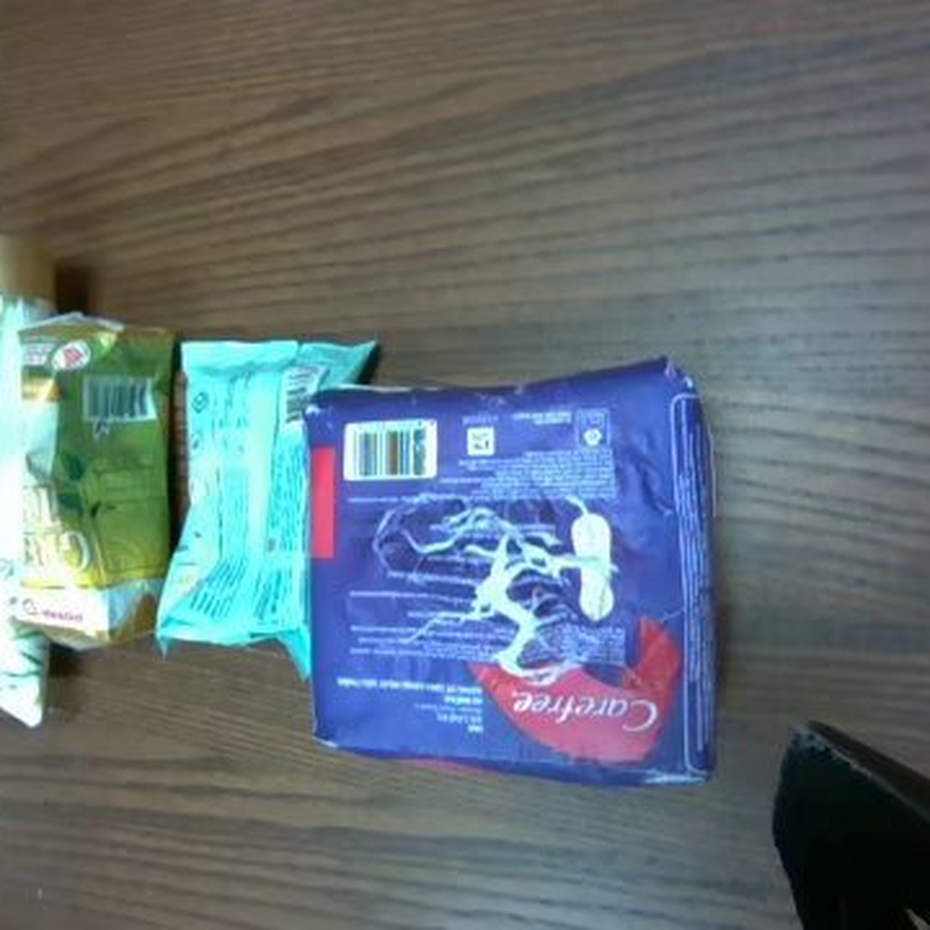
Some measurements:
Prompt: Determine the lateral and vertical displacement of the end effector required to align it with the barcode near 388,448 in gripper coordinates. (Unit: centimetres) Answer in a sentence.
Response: You'd move 0.6 centimeters right and 3.9 centimeters down.

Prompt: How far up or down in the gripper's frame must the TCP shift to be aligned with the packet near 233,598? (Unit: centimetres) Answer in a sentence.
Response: It's 11.1 centimeters down in the gripper's frame.

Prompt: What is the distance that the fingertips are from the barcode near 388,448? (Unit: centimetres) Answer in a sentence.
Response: Distance is 18.5 centimeters.

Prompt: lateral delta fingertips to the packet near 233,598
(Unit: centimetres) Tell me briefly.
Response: Roughly 5.3 centimeters left.

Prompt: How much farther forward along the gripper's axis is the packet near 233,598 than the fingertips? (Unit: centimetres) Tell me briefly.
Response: 20.0 centimeters from the fingertips.

